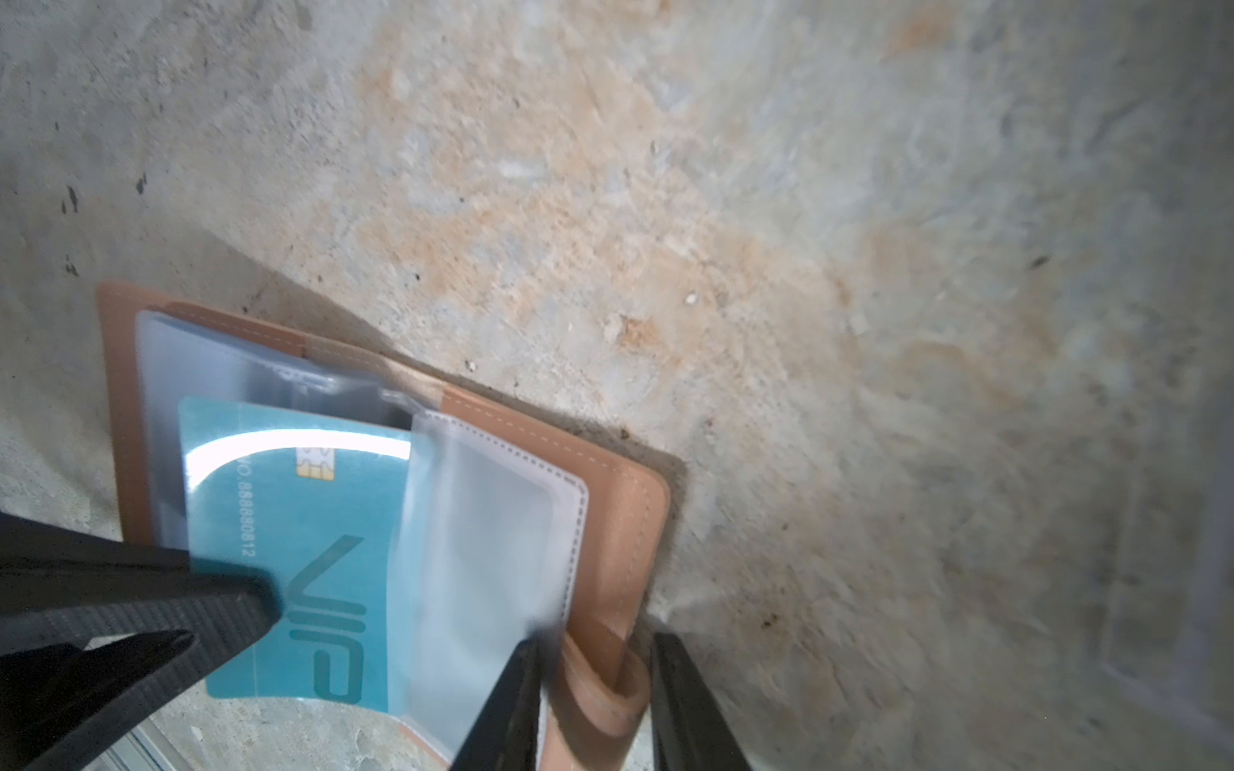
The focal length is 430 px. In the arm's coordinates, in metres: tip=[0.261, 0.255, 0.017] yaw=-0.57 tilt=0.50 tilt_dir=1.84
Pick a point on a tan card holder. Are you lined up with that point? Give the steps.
Tan card holder: pixel (620, 533)
Going straight down, the gripper lands at: (601, 654)
Offset right in the image ≈ 0.004 m
Offset up in the image ≈ 0.027 m
Image right, in the arm's axes = (cos(yaw), sin(yaw)) = (cos(-0.57), sin(-0.57)) = (0.842, -0.540)
Image up, in the arm's axes = (-sin(yaw), cos(yaw)) = (0.540, 0.842)
Move = offset right × image right + offset up × image up = 0.004 × (0.842, -0.540) + 0.027 × (0.540, 0.842) = (0.018, 0.021) m
Target = tip + move = (0.261, 0.255) + (0.018, 0.021) = (0.279, 0.276) m
Length of the move = √(0.018² + 0.021²) = 0.028 m
Lined up (within 0.02 m)? 0.028 ≥ 0.02, so no
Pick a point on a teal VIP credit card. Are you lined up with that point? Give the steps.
Teal VIP credit card: pixel (315, 560)
Going straight down, the gripper lands at: (601, 654)
Offset right in the image ≈ -0.077 m
Offset up in the image ≈ 0.010 m
Image right, in the arm's axes = (cos(yaw), sin(yaw)) = (cos(-0.57), sin(-0.57)) = (0.842, -0.540)
Image up, in the arm's axes = (-sin(yaw), cos(yaw)) = (0.540, 0.842)
Move = offset right × image right + offset up × image up = -0.077 × (0.842, -0.540) + 0.010 × (0.540, 0.842) = (-0.059, 0.050) m
Target = tip + move = (0.261, 0.255) + (-0.059, 0.050) = (0.202, 0.305) m
Length of the move = √((-0.059)² + 0.050²) = 0.077 m
Lined up (within 0.02 m)? 0.077 ≥ 0.02, so no
